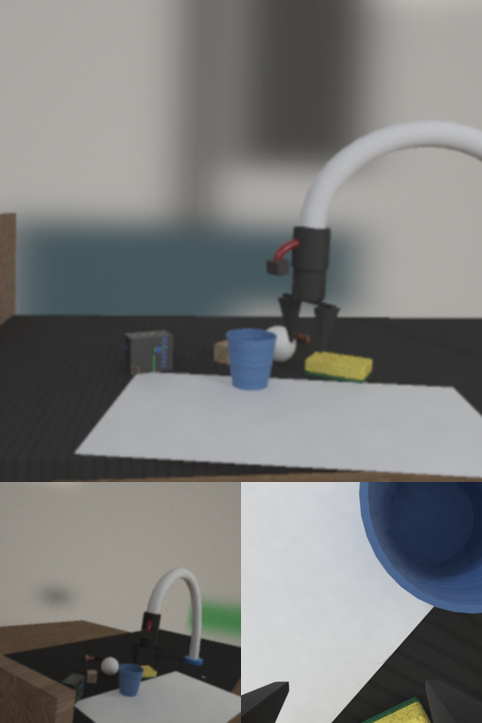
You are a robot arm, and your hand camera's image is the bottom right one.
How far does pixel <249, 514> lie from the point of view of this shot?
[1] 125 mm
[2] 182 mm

[2]

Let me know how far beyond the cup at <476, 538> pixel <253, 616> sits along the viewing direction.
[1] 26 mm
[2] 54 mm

[1]

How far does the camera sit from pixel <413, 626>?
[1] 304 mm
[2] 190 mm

[2]

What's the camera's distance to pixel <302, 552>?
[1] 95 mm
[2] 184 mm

[2]

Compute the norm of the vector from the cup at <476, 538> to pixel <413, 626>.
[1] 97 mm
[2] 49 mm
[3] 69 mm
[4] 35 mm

[3]

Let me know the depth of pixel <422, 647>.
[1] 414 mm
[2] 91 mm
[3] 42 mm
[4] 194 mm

[4]

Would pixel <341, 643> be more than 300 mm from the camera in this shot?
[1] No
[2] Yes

[1]

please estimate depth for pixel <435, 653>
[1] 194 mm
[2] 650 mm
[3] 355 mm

[1]

